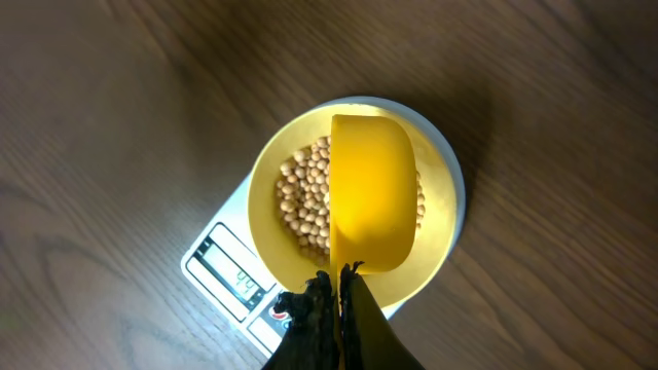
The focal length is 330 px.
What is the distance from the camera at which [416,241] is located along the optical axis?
0.714ft

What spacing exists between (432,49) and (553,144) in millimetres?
116

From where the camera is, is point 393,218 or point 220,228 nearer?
point 393,218

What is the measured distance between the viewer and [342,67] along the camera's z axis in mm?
270

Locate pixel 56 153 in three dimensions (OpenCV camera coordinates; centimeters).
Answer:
(-25.5, -2.8, 31.3)

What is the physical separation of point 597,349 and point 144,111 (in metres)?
0.414

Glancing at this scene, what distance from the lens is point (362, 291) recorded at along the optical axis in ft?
0.262

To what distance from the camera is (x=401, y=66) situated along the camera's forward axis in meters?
0.263

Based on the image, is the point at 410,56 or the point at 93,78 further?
the point at 93,78

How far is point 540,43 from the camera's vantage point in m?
0.247

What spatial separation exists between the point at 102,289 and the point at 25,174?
0.444 feet

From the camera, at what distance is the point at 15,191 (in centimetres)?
32.0

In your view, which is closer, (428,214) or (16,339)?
(428,214)

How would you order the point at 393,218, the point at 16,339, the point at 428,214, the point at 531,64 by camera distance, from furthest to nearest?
the point at 16,339 → the point at 531,64 → the point at 428,214 → the point at 393,218

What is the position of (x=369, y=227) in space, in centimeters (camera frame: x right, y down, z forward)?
(1.5, 1.5, 11.1)

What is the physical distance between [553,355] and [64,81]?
47.9cm

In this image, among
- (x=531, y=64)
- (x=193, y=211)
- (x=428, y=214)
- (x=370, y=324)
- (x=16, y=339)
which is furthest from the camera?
(x=16, y=339)

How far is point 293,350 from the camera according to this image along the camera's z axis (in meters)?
0.062

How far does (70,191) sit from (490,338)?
390mm

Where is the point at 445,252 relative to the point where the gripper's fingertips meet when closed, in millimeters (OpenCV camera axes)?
(64, 2, 83)

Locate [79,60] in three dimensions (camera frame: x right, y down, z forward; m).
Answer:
(-0.229, -0.114, 0.307)

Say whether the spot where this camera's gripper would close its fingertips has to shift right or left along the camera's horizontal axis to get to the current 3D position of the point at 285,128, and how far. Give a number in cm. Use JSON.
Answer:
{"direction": "left", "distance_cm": 2.3}

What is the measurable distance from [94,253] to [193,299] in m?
0.107

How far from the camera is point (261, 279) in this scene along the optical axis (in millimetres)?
263

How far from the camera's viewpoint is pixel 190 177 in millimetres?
292

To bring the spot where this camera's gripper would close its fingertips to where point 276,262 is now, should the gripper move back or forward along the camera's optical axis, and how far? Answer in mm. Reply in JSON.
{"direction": "forward", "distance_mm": 108}

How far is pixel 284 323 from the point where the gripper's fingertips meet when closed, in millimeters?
187
